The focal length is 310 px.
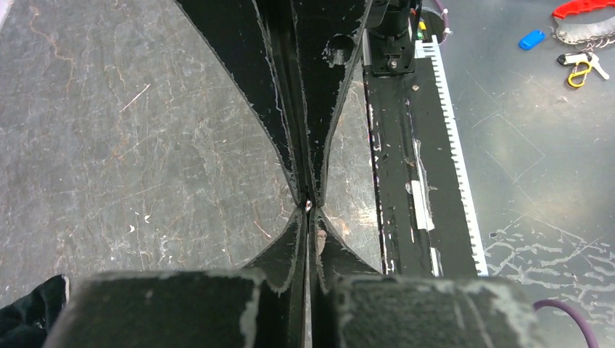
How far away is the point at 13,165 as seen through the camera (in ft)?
1.635

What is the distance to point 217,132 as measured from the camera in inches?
19.59

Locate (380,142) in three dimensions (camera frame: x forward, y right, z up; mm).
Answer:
(472, 102, 49)

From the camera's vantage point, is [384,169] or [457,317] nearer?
[457,317]

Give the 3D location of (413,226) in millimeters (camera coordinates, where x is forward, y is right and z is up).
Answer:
(422, 135, -69)

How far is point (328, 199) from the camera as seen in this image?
0.445 meters

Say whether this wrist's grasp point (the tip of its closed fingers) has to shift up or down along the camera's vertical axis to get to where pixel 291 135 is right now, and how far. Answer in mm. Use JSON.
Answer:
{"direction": "up", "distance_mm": 32}

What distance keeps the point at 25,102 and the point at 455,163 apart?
2.380 feet

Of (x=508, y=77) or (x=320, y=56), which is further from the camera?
(x=508, y=77)

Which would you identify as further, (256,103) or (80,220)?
(80,220)

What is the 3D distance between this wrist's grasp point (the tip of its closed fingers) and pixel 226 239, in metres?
0.314

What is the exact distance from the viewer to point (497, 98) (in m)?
0.486

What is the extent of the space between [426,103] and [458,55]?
4.60 inches

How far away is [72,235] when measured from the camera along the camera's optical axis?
1.470 feet

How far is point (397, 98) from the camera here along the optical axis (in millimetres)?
497

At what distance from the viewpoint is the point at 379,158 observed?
18.21 inches

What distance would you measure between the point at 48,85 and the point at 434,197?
0.681 m

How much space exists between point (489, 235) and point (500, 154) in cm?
12.5

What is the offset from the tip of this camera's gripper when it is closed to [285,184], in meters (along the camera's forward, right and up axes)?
(0.308, -0.038, 0.005)

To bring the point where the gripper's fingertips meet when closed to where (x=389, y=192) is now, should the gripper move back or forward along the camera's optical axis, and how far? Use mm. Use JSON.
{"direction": "forward", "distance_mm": 293}

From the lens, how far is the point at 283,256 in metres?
0.090

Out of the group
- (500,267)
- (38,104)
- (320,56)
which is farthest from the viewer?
(38,104)

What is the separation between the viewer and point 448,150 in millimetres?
455

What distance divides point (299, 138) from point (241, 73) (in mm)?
31

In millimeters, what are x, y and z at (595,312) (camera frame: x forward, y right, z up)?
(368, 335, -163)

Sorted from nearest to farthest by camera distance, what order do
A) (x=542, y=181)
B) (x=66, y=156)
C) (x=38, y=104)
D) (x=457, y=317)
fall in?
(x=457, y=317) → (x=542, y=181) → (x=66, y=156) → (x=38, y=104)

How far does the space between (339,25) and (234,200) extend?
0.401 metres
